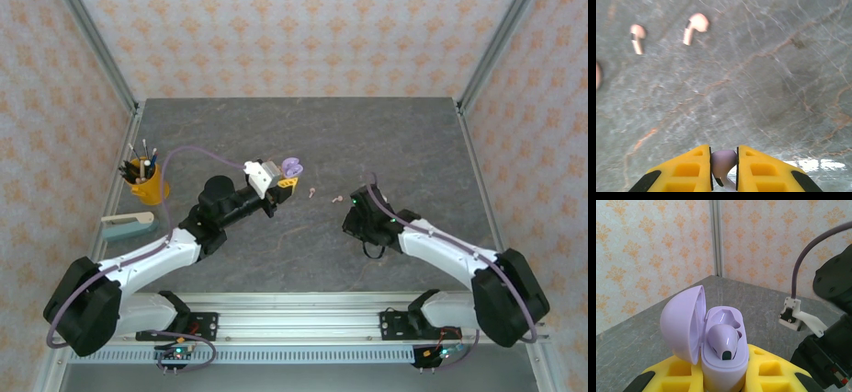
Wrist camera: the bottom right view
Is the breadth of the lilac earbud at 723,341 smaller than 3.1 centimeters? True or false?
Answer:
true
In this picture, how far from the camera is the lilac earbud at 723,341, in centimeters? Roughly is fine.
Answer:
6 centimeters
